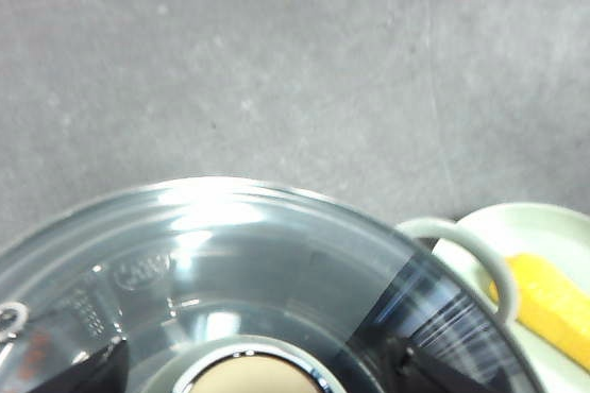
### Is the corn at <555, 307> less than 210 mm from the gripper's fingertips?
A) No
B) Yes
A

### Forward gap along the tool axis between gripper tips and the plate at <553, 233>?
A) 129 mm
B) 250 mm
B

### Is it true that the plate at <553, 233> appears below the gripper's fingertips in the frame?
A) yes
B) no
B

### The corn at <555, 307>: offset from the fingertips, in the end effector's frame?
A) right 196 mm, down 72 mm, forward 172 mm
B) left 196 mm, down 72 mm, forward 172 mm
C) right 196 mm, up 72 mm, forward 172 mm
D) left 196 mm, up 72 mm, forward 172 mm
A

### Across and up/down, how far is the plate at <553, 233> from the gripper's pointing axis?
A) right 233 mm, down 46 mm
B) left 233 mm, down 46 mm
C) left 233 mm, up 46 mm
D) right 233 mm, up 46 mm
A

